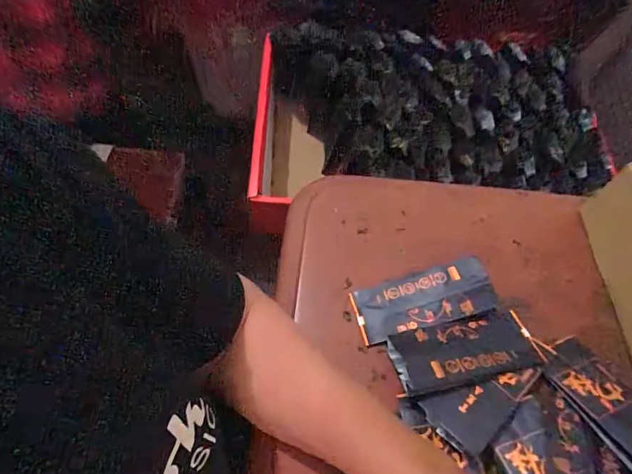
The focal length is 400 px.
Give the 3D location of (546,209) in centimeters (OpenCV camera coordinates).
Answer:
(25.7, -3.1, 44.9)

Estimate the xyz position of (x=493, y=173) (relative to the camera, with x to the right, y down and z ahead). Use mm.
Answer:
(242, -86, 548)

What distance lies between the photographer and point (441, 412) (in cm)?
33.1

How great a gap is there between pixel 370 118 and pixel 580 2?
35.8 cm

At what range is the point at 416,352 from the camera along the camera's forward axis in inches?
14.12

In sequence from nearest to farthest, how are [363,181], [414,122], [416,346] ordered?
[416,346]
[363,181]
[414,122]

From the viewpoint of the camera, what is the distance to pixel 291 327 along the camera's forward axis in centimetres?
34.3

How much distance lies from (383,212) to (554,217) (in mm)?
186

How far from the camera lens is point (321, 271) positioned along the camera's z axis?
1.340ft

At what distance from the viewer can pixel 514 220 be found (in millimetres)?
442

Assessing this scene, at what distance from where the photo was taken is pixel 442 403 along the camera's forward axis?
0.33 meters

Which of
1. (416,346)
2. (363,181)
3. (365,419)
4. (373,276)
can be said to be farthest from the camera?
(363,181)

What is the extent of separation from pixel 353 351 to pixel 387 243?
0.388 feet

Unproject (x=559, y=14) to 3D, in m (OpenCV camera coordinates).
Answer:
(0.380, -0.346, 0.627)

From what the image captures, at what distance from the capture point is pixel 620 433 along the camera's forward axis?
1.026 ft

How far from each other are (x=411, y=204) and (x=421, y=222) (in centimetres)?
2.4

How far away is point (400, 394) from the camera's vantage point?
0.35m

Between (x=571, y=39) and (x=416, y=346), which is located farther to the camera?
(x=571, y=39)

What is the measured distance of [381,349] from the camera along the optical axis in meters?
0.37

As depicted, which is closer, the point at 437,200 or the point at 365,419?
the point at 365,419

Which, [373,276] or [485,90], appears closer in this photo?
[373,276]

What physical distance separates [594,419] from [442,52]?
20.92 inches

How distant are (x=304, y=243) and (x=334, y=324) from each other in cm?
9.0
